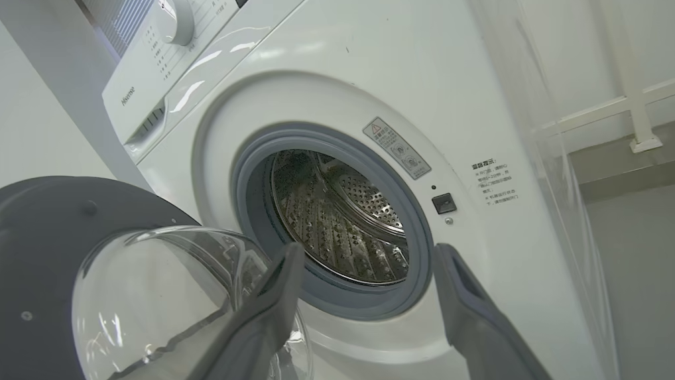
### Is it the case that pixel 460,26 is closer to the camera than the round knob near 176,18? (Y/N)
Y

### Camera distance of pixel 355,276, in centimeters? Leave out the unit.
58.2

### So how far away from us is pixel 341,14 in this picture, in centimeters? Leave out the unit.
29.2

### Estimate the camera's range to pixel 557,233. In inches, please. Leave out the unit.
11.5

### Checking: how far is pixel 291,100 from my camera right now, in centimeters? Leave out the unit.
37.1

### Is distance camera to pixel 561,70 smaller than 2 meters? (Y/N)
Y

